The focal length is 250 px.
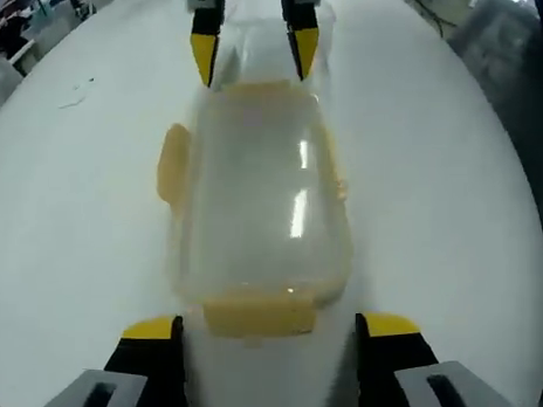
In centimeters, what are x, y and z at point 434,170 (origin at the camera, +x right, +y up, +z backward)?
(13.5, 2.7, -17.2)

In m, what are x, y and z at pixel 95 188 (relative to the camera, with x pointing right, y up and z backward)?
(-0.158, 0.013, -0.182)

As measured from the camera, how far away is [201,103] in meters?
0.22

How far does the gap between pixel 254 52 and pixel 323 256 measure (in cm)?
24.9

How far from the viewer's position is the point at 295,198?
167 millimetres

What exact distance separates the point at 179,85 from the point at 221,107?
0.240ft

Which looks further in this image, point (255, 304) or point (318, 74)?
point (318, 74)

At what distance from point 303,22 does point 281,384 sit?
0.25 m

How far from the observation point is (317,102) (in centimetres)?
21.1

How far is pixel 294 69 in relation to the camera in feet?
0.78

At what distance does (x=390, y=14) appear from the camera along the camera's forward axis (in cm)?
34.2

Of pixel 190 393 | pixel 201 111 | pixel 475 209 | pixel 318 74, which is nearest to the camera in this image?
pixel 190 393

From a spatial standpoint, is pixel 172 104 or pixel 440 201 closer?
pixel 440 201

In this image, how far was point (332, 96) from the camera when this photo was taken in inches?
8.42

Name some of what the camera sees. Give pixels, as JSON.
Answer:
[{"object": "white round table", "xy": [52, 190]}]

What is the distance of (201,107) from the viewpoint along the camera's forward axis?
21.6 centimetres

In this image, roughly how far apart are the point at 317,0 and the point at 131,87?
0.777 feet

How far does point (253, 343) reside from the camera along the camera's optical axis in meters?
0.13
